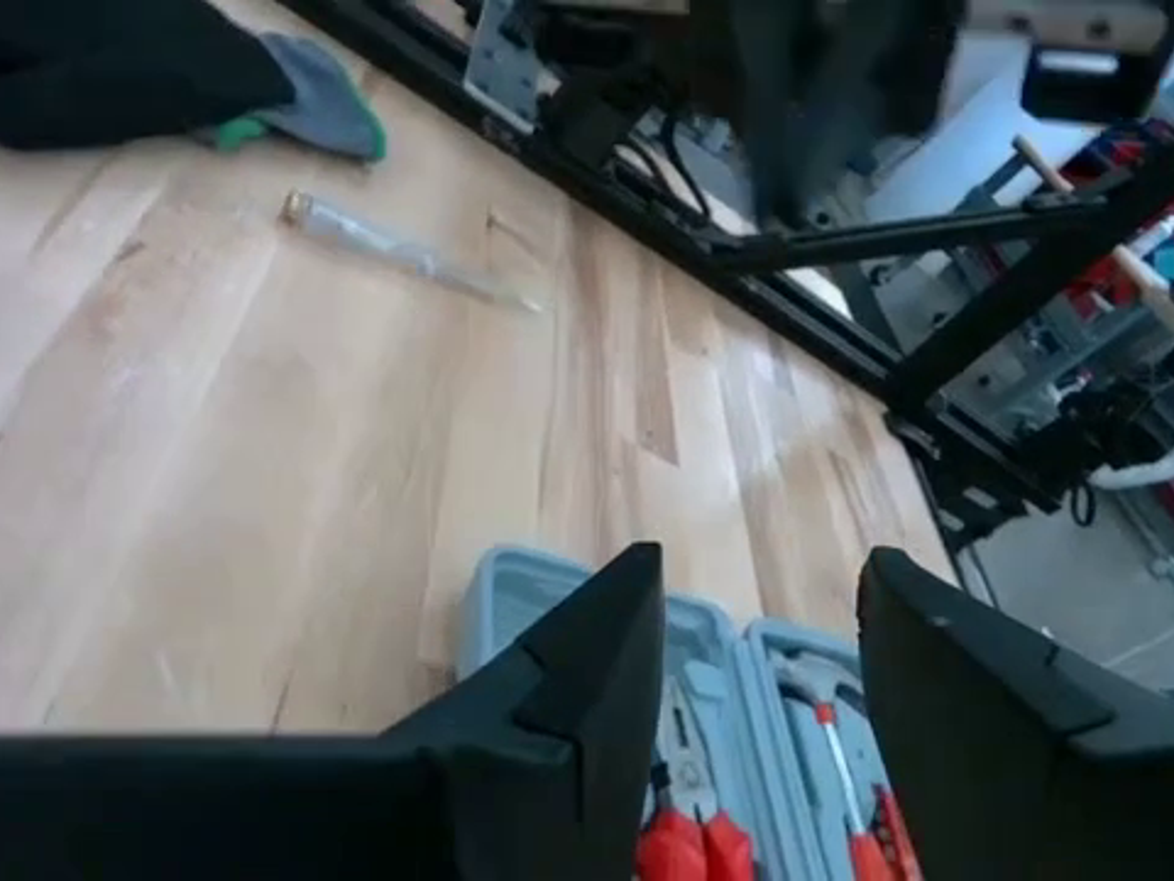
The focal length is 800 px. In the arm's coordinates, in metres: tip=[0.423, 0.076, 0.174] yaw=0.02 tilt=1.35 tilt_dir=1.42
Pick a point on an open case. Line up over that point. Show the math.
Open case: pixel (690, 732)
Spot straight below the gripper: below the image
Error right in the image ≈ 0.098 m
Error up in the image ≈ 0.100 m
Image right, in the arm's axes = (cos(yaw), sin(yaw)) = (cos(0.02), sin(0.02)) = (1.000, 0.020)
Image up, in the arm's axes = (-sin(yaw), cos(yaw)) = (-0.020, 1.000)
Move = error right × image right + error up × image up = 0.098 × (1.000, 0.020) + 0.100 × (-0.020, 1.000) = (0.096, 0.102) m
Target = tip + move = (0.423, 0.076) + (0.096, 0.102) = (0.519, 0.178) m
Distance to move = √(0.096² + 0.102²) = 0.140 m
Lined up to begin with (within 0.02 m)? 0.140 ≥ 0.02, so no
